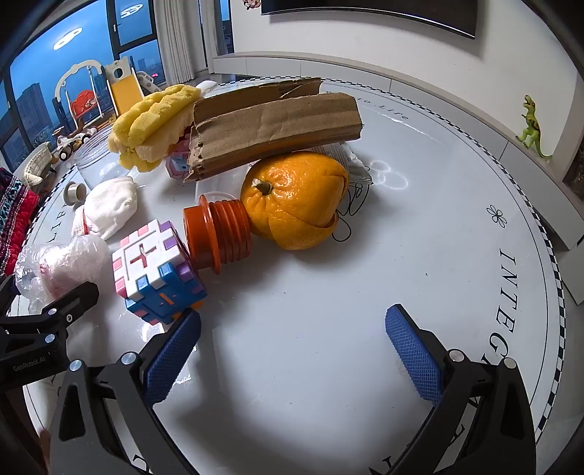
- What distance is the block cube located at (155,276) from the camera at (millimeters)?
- 82 mm
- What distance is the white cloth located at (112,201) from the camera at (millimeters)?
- 136 mm
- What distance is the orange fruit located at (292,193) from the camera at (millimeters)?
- 101 mm
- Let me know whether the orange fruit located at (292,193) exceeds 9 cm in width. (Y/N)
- N
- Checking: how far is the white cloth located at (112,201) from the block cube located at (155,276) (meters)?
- 0.12 m
